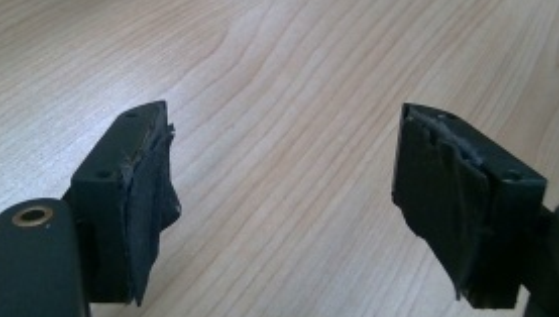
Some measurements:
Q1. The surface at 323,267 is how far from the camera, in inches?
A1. Roughly 6.4 in

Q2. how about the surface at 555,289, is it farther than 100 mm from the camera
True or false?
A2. False

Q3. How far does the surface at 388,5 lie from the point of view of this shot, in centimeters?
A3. Roughly 21.5 cm

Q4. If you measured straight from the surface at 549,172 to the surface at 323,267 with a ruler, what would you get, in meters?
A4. Roughly 0.132 m

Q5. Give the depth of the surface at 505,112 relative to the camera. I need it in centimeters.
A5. Roughly 22.3 cm

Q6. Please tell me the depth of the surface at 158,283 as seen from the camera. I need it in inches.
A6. Roughly 5.4 in

